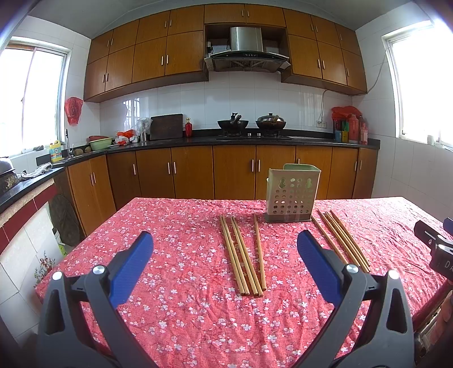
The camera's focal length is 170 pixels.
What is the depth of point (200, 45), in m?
1.353
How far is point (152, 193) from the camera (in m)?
1.633
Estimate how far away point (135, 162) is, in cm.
153.6
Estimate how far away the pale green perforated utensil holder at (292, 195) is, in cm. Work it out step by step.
True size ≈ 15.6 cm
Edges: (291, 222), (294, 163)
Size in pixels = √((294 - 291)² + (222 - 163)²) = 59 px
Distance = focal length · true size / size in pixels = 170 · 15.6 / 59 = 44.9 cm
